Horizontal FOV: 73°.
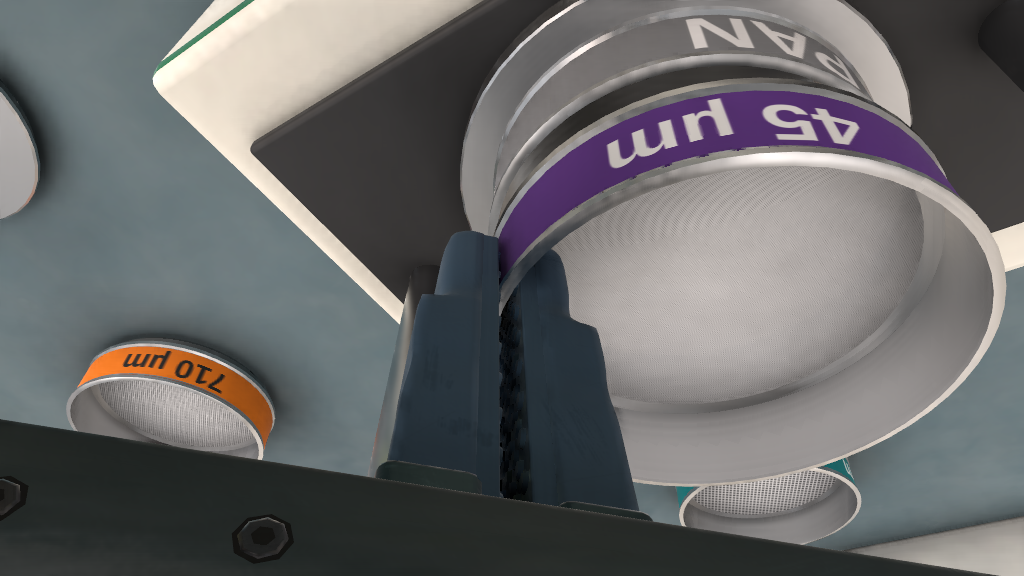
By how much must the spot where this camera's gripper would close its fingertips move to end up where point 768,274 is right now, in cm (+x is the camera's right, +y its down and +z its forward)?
(6.3, -0.1, 0.8)

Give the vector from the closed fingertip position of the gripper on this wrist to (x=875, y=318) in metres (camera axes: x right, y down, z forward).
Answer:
(0.093, 0.010, 0.018)

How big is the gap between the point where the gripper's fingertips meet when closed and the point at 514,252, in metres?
0.018

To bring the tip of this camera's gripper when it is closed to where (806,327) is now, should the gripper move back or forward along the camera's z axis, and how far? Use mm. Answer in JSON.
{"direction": "forward", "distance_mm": 20}

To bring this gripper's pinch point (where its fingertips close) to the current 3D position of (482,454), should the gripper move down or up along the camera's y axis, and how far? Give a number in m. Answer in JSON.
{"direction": "down", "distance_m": 0.024}

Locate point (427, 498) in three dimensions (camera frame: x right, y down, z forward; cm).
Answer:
(-0.8, 2.0, 6.4)

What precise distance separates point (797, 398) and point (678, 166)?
0.343 ft

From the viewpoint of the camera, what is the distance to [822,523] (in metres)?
0.442

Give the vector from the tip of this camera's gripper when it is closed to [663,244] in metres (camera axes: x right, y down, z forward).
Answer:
(0.037, -0.007, 0.002)

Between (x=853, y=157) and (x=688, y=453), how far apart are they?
0.104m

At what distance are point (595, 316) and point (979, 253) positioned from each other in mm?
81

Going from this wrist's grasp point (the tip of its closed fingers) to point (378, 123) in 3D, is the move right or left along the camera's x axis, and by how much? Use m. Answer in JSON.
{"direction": "left", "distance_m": 0.035}

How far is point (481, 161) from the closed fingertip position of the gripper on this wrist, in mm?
52

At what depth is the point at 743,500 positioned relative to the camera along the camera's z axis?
0.455 meters

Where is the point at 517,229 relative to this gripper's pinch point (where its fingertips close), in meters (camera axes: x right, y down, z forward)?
(0.004, -0.009, -0.013)

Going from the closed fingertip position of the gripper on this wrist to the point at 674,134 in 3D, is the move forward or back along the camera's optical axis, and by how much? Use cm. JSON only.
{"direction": "back", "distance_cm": 3.1}

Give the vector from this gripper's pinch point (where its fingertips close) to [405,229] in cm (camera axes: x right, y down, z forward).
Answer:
(-3.1, -1.6, 6.9)

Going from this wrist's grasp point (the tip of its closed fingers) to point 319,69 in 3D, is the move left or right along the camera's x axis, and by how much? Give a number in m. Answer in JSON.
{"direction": "left", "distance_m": 0.050}

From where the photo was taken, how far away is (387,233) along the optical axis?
223 mm

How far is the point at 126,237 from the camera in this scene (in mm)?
326
